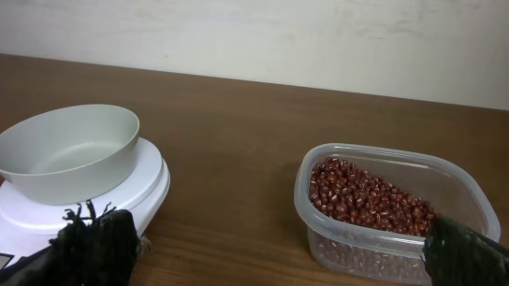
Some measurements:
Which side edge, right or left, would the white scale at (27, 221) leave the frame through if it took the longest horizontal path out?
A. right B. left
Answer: A
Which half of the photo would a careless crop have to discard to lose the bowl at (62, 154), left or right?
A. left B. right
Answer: A
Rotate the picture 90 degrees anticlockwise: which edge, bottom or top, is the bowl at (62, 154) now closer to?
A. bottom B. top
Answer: A
